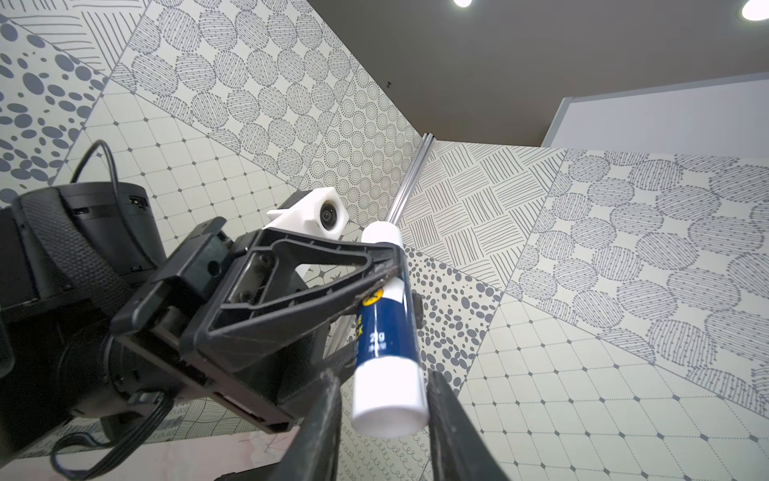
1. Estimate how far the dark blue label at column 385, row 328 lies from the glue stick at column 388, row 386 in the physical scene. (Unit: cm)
Around 1.9 cm
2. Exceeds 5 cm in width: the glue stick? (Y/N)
N
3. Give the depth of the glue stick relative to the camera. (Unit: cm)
Around 8.3 cm
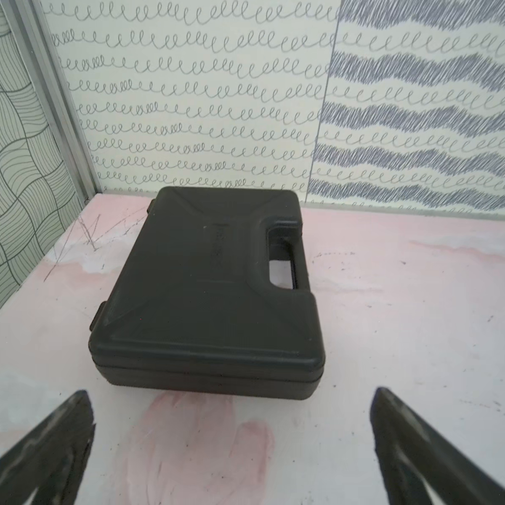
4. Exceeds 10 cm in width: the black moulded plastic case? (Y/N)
Y
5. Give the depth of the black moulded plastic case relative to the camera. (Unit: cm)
Around 22.6 cm
